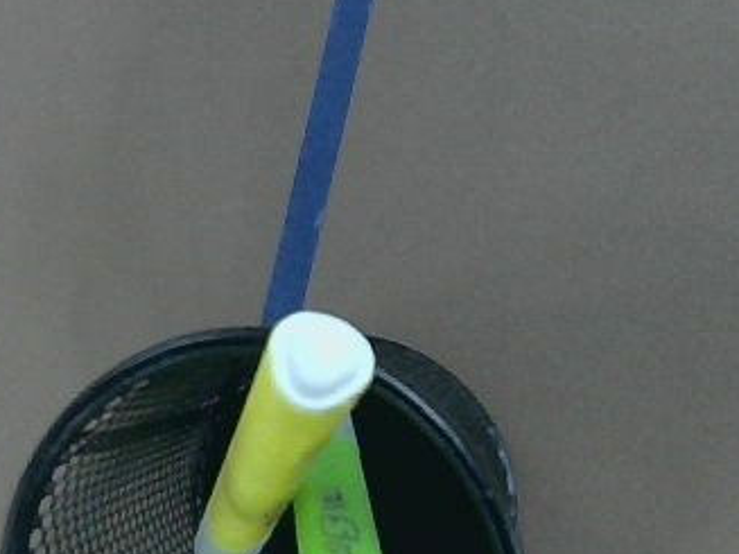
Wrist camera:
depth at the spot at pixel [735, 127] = 25.6 centimeters
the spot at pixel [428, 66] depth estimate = 26.7 centimeters
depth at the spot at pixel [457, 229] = 26.5 centimeters
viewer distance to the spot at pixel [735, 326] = 25.5 centimeters
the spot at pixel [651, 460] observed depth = 25.7 centimeters
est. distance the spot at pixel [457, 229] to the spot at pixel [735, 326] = 6.9 centimeters
